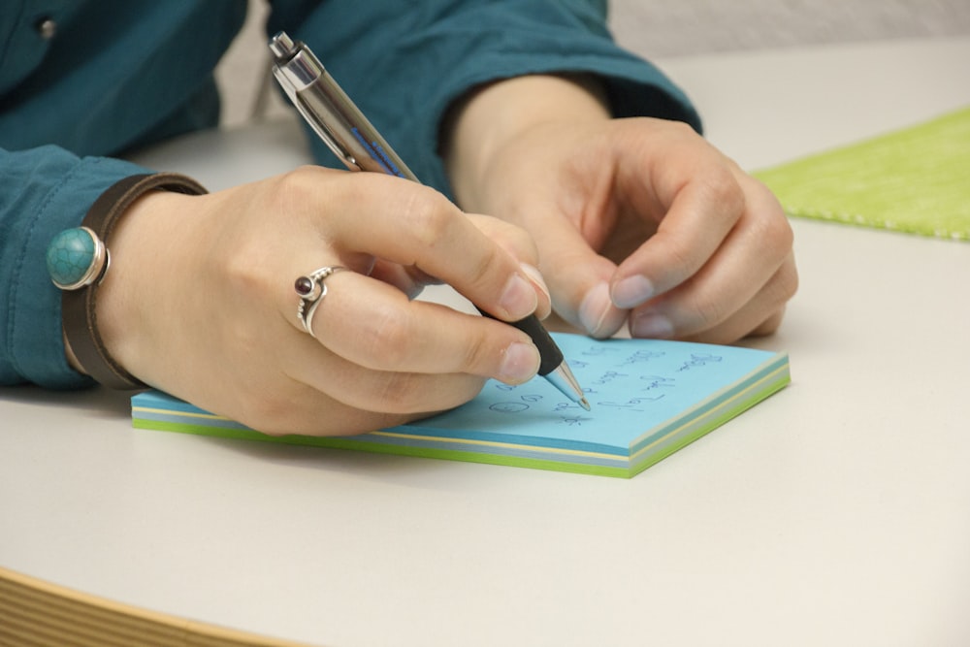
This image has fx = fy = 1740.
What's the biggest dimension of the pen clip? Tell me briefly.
It measures roughly 3.6 centimetres.
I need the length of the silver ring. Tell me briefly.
I'd say 1.7 centimetres.
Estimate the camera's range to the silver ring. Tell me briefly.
45.8 centimetres.
